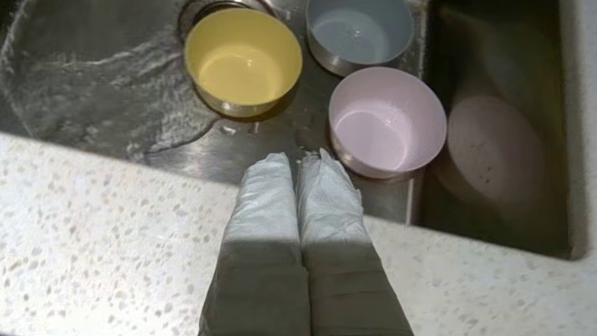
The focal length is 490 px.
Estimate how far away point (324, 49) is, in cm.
49.2
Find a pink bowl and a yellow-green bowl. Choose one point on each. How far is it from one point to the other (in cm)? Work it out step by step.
Pink bowl: pixel (386, 119), depth ≈ 46.7 cm
Yellow-green bowl: pixel (243, 60), depth ≈ 49.3 cm
Gap in the image plane ≈ 15.0 cm
Depth gap = 49.3 - 46.7 = 2.6 cm
Straight-line distance = √(gap in the image plane² + depth gap²) = √(15.0² + 2.6²) = 15.2 cm
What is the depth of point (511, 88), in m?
0.362
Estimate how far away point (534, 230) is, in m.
0.297
